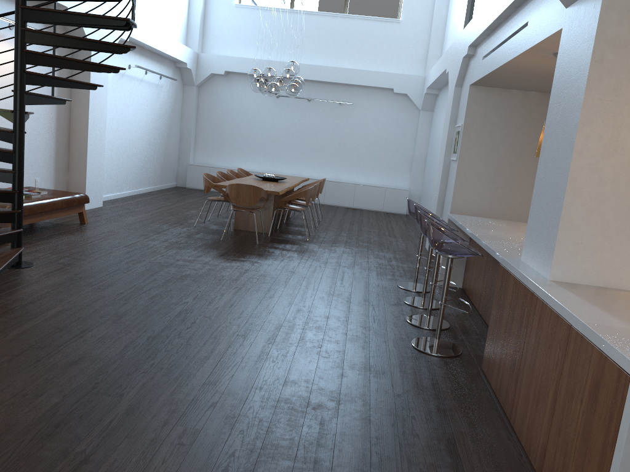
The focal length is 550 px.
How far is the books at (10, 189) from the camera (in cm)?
712.1
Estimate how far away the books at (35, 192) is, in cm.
707.4
